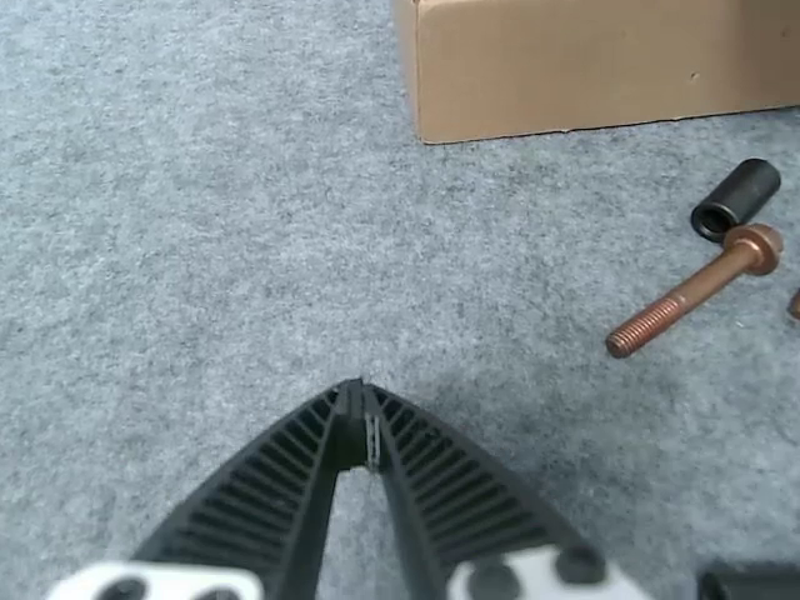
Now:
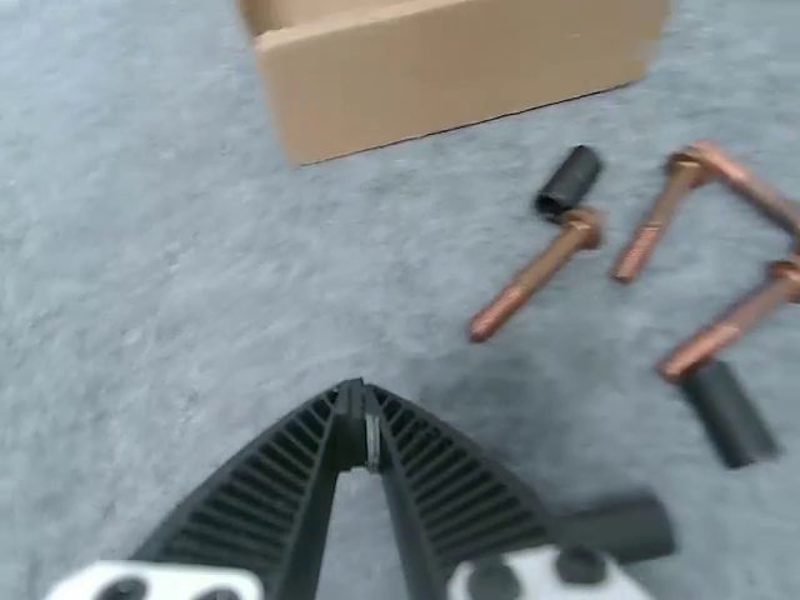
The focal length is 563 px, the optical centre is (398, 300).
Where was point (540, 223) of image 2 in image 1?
[696, 239]
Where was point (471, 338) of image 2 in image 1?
[611, 351]
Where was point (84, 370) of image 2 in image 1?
[185, 316]
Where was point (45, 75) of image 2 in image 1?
[182, 25]
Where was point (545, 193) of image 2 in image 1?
[713, 203]
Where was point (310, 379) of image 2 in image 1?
[424, 365]
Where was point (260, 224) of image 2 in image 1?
[384, 196]
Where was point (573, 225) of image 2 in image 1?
[745, 243]
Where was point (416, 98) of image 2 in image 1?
[576, 84]
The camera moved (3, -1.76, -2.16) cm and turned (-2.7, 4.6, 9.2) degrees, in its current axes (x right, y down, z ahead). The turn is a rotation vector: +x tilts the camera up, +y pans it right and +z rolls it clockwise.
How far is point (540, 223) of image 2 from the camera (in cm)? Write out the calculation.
In image 1: (696, 239)
Lens distortion: small
With the camera's turn undone = (696, 239) rotated by (2.7, -4.6, -9.2) degrees = (628, 173)
Disparity in x = 628 - 540 = 88 px
Pixels from centre = 628 - 398 = 230 px
Depth = (focal length · move right - pixels from centre · move ahead) / disparity = (563 · 3 - 230 · (-2.16)) / 88 = (1689 - (-496.8)) / 88 = 2185.8 / 88 = 24.8 cm
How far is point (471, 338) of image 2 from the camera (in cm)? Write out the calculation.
In image 1: (611, 351)
Lens distortion: small
With the camera's turn undone = (611, 351) rotated by (2.7, -4.6, -9.2) degrees = (564, 293)
Disparity in x = 564 - 471 = 93 px
Pixels from centre = 564 - 398 = 166 px
Depth = (focal length · move right - pixels from centre · move ahead) / disparity = (563 · 3 - 166 · (-2.16)) / 93 = (1689 - (-358.56)) / 93 = 2047.56 / 93 = 22.0 cm
